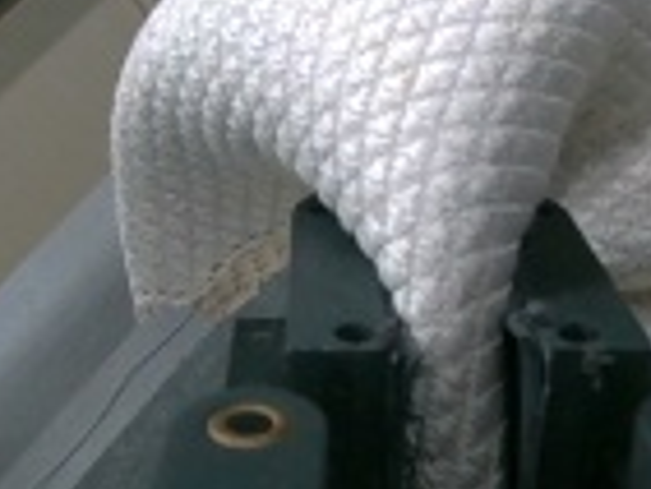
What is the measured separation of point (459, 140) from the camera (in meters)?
0.087

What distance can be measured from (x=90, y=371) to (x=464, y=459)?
6.522 ft

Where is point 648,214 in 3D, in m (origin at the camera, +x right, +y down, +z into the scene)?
(0.036, -0.003, 0.113)

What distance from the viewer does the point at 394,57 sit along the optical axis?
9.0 centimetres

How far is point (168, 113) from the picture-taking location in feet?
0.353

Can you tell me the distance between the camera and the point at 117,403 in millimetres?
1879

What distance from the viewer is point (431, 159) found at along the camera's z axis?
87 millimetres

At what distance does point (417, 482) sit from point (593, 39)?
0.141 ft

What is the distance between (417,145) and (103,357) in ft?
6.518

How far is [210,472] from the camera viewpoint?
66mm

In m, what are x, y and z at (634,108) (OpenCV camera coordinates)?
(0.032, -0.014, 0.104)

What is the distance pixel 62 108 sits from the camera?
1.682 meters

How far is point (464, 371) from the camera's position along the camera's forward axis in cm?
8.5

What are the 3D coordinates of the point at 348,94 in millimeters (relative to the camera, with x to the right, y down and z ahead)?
(2, -14, 91)

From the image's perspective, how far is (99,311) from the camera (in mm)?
2147
